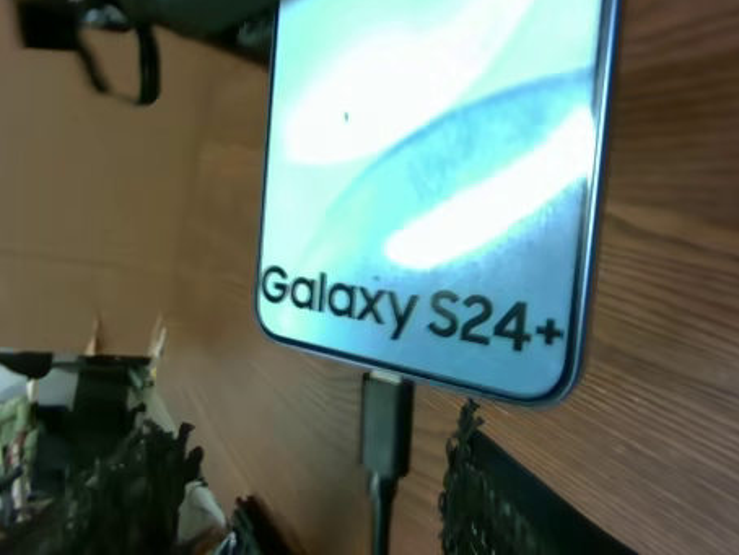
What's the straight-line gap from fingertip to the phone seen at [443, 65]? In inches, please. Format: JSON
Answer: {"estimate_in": 3.1}
